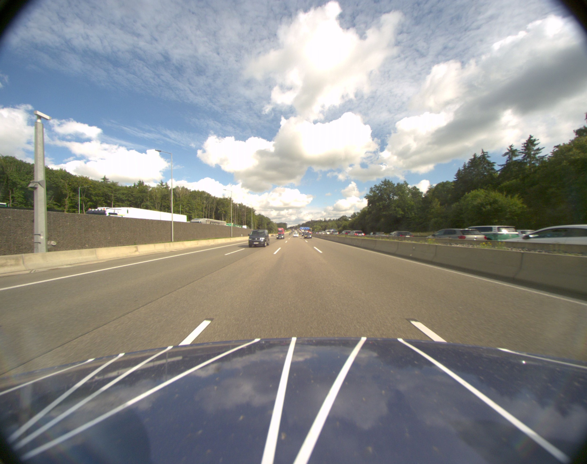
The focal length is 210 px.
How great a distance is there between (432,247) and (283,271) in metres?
7.04

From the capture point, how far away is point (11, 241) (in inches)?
479

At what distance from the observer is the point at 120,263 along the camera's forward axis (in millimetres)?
13151

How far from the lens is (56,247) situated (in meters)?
12.4

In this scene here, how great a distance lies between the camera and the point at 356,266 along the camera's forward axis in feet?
31.1

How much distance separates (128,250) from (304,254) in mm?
13586

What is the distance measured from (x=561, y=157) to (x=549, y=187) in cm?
401

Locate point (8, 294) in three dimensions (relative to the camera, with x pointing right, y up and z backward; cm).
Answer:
(-896, -187, -645)

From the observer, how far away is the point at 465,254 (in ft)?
25.5

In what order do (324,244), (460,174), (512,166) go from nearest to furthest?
(324,244) → (512,166) → (460,174)

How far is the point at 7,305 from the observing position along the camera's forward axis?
5.28 m

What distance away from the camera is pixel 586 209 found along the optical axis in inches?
965

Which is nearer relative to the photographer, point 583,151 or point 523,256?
point 523,256

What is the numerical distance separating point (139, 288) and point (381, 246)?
1447 centimetres

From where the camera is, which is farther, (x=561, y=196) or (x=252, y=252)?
(x=561, y=196)

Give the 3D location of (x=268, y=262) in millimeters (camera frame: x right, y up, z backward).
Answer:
(-1470, -1582, -11494)

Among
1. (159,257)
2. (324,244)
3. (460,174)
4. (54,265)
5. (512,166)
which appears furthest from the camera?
(460,174)

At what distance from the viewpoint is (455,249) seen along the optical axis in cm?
829

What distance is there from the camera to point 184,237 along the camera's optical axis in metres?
30.6

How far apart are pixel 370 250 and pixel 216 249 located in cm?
1589

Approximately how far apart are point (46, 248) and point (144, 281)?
952 cm

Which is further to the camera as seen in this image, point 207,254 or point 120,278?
point 207,254

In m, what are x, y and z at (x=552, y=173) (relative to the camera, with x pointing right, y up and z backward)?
(36.40, 8.54, -29.10)
